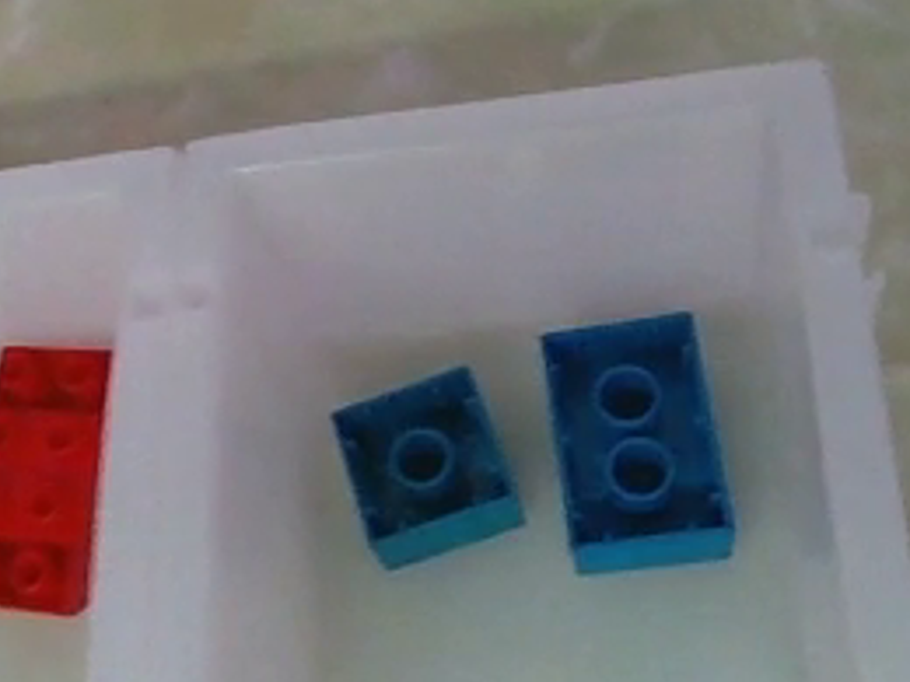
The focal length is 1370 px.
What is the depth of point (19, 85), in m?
0.398
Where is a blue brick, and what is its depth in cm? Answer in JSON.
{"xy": [628, 386], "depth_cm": 28.5}
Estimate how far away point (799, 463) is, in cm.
24.1
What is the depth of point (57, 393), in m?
0.323
